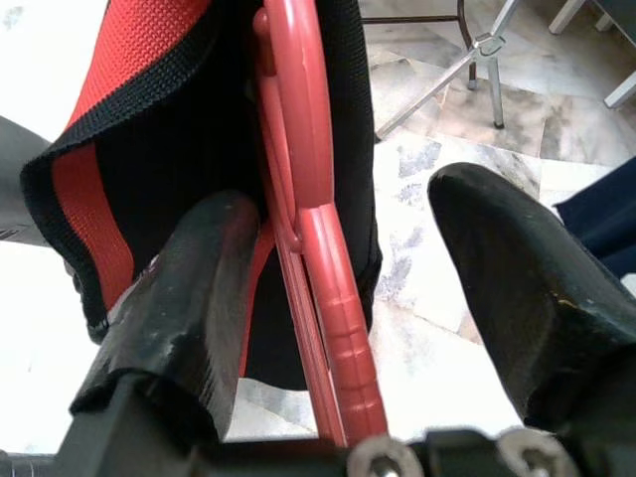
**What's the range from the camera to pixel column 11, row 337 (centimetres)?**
Roughly 78.3 cm from the viewpoint.

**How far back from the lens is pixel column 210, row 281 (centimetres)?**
Its depth is about 6.3 cm.

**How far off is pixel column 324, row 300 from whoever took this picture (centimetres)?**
Its depth is about 7.7 cm.

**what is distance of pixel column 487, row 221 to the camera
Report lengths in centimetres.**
Looks like 7.8 cm.

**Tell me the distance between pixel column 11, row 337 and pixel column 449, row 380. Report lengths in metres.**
0.884 m or so.

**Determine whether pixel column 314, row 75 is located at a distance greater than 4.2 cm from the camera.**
yes

